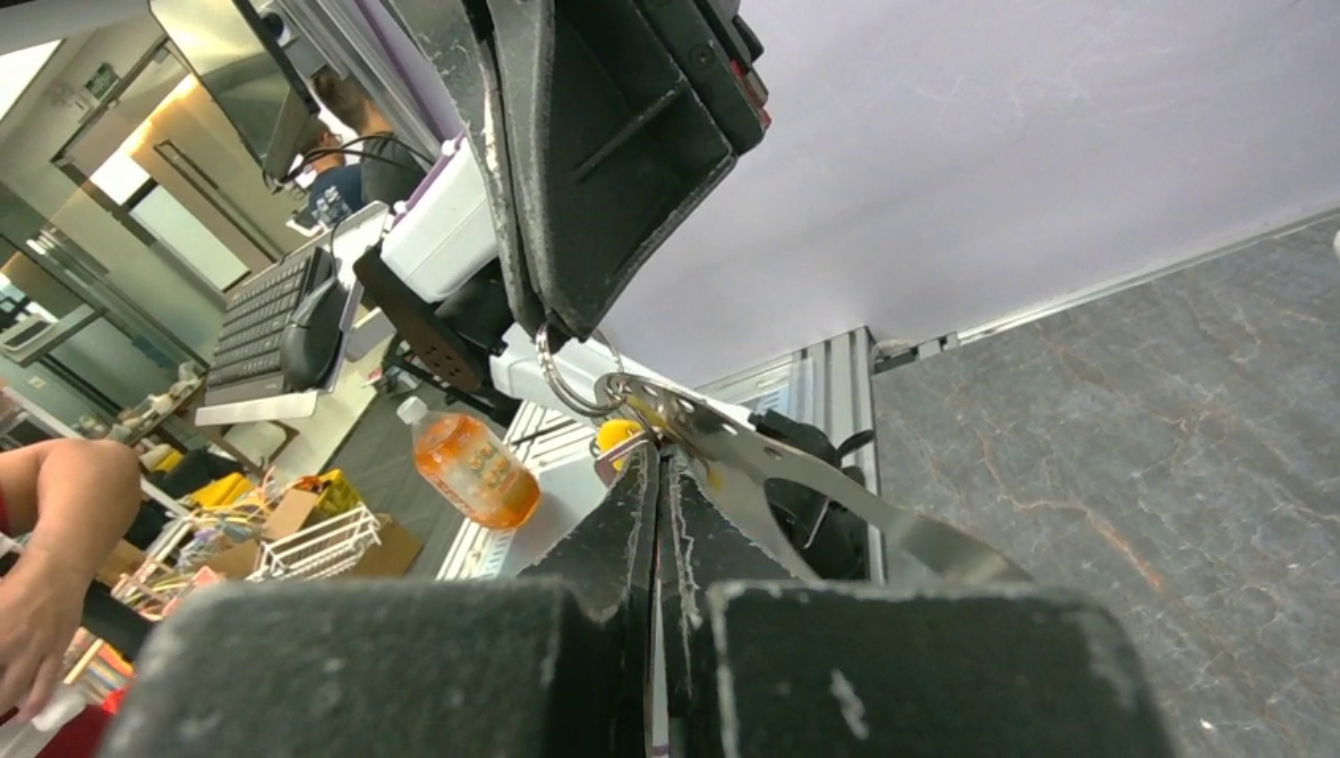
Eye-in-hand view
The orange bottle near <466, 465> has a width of 9.1 centimeters.
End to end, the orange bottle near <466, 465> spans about 20.7 centimeters.
